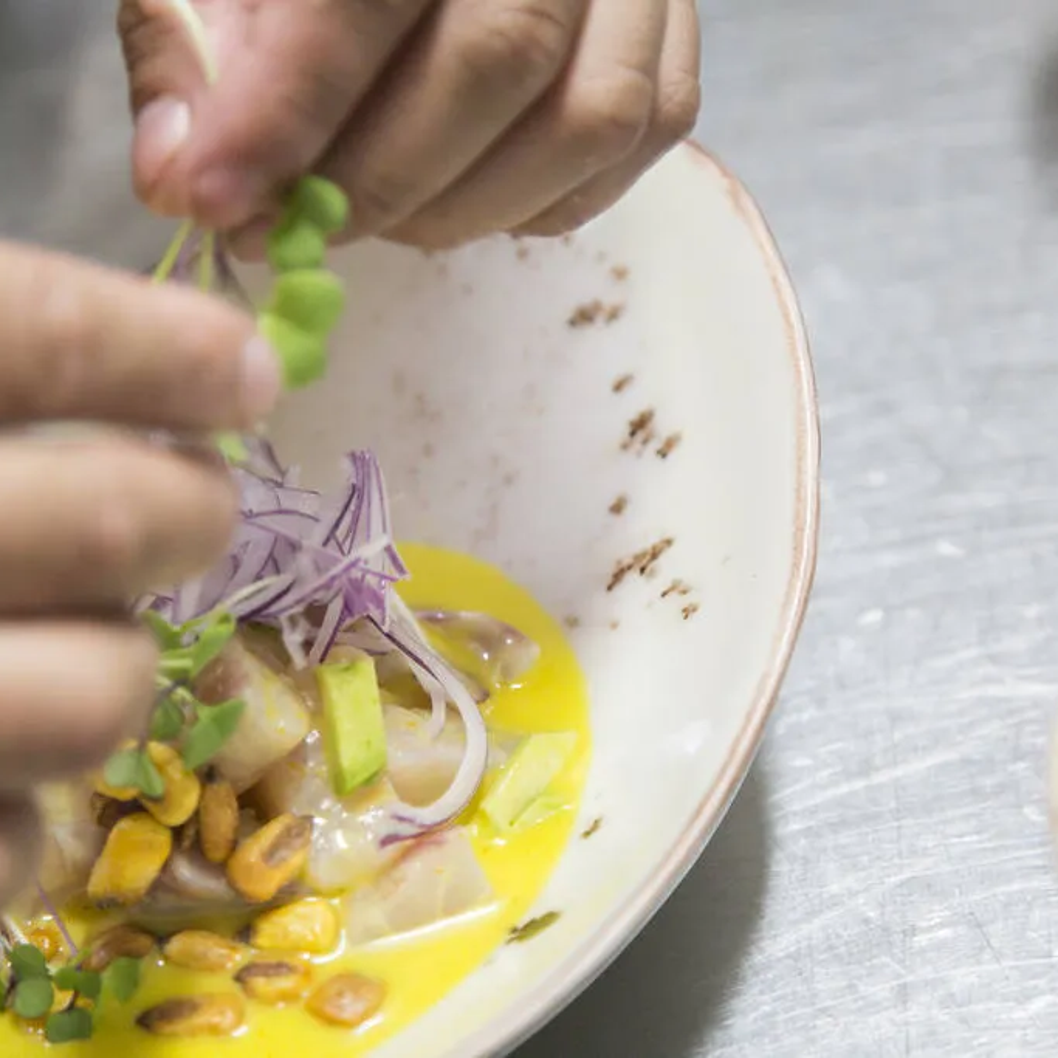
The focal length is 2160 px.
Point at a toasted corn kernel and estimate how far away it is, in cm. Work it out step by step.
Position in the image: (195, 1015)
Endpoints: (138, 1021), (245, 1010)
Span in pixels = sqrt((245 - 138)^2 + (1021 - 1010)^2) = 108 px
Actual span ≈ 1.4 cm
Depth = focal length * actual span / span in pixels = 2160 * 1.4 / 108 = 28.0 cm
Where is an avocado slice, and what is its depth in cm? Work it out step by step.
Position in the image: (352, 724)
Endpoints: (349, 662), (357, 789)
Span in pixels = sqrt((357 - 349)^2 + (789 - 662)^2) = 127 px
Actual span ≈ 1.7 cm
Depth = focal length * actual span / span in pixels = 2160 * 1.7 / 127 = 28.9 cm
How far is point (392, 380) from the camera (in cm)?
33.7
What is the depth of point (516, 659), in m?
0.32
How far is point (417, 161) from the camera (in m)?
0.26
